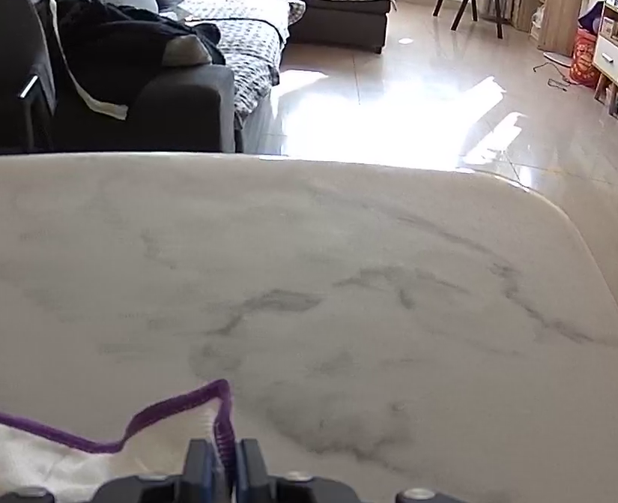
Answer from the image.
Input: Could you tell me how far apart the point at (357, 154) and the point at (308, 382) really are (metres)? Reply in plain English.
Output: Measured in 3D, the distance from the point at (357, 154) to the point at (308, 382) is 1.96 m.
Input: Let me know the depth of the point at (66, 437). Answer in metres. Reply in plain English.
Output: The depth of the point at (66, 437) is 0.21 m.
Input: How far is the point at (613, 88) from where the picture was taken (metres)? Reply in plain English.
Output: As far as I can tell, the point at (613, 88) is 2.87 m from the camera.
Input: What distance separates the point at (435, 25) from the camera (metres)? Reply in plain English.
Output: From where the picture was taken, the point at (435, 25) is about 4.02 m away.
Input: So how far away from us is the point at (357, 154) in this picture (metres)? Reply in plain English.
Output: The camera depth at the point at (357, 154) is 2.16 m.
Input: From the camera, how far is the point at (150, 30) (metres)? Reply in plain English.
Output: The point at (150, 30) appears at a camera distance of 1.15 m.
Input: How far does the camera sit from the point at (308, 382) (metres)? Reply in plain English.
Output: Along the camera's viewing axis, the point at (308, 382) is 0.26 m out.
